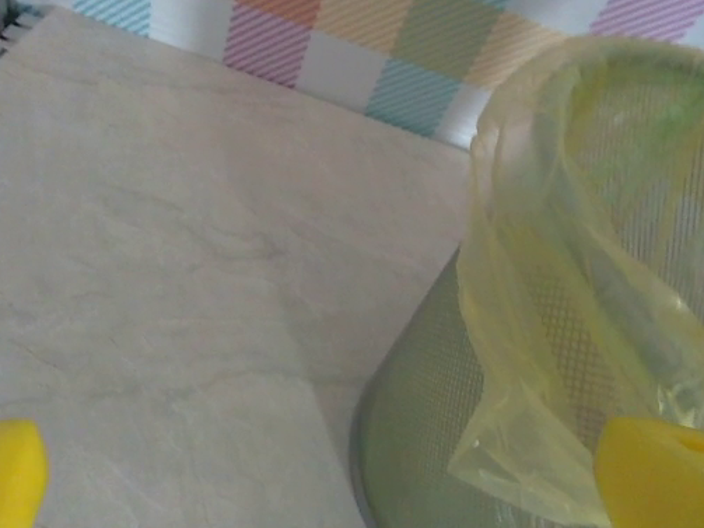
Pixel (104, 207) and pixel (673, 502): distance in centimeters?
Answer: 45.6 cm
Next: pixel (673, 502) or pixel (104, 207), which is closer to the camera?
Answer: pixel (673, 502)
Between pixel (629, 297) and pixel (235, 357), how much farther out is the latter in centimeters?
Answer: 25.4 cm
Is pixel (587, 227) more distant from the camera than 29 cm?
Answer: no
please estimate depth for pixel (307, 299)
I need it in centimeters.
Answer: 46.7 cm
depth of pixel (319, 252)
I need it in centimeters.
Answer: 50.1 cm
